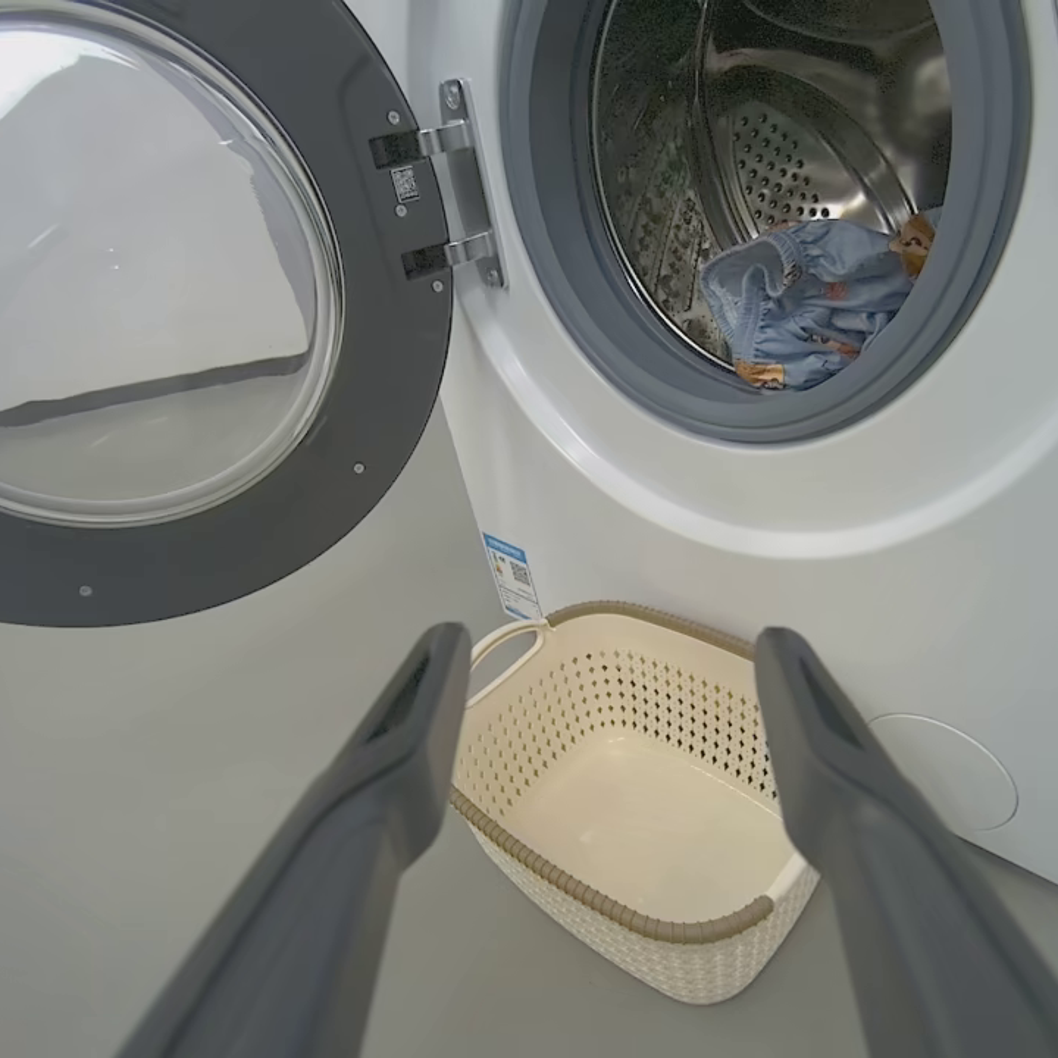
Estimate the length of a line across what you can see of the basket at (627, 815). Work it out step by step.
Physical span ≈ 28.5 cm
Endpoints: (565, 610), (684, 1001)
Span in the image = sqrt((684 - 565)^2 + (1001 - 610)^2) = 409 px
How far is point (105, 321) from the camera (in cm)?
40.2
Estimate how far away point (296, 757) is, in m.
0.67
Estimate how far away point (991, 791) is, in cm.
45.7
